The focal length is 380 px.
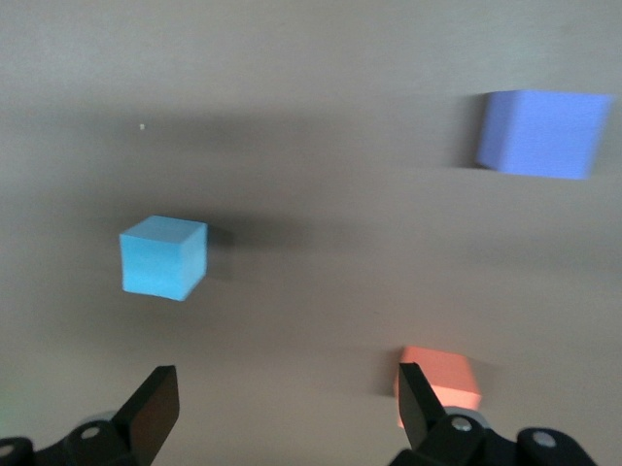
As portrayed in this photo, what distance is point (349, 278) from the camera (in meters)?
0.394

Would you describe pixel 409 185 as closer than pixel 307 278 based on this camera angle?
Yes

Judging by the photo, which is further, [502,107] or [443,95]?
[443,95]

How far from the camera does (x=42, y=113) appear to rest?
371 mm

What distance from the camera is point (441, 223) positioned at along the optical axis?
1.186 ft

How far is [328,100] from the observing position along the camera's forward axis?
0.335 m

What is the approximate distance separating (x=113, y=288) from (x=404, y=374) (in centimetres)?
40.0

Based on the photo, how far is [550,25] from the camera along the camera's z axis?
0.968 feet

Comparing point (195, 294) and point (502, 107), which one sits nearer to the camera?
point (502, 107)

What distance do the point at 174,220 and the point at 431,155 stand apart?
0.262 metres

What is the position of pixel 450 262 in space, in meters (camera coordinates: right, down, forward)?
(0.136, 0.028, 0.374)

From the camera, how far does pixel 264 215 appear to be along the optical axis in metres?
0.381

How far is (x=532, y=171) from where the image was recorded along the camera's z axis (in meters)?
0.278

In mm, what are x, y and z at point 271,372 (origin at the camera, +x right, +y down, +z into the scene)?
(-50, 165, 449)

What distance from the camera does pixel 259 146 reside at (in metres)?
0.357

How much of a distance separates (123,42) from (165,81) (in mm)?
49

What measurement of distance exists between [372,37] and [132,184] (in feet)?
0.896

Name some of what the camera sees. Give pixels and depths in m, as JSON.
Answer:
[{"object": "purple block", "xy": [543, 132], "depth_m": 0.267}, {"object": "blue block", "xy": [163, 256], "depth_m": 0.342}, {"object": "orange block", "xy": [439, 382], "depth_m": 0.368}]
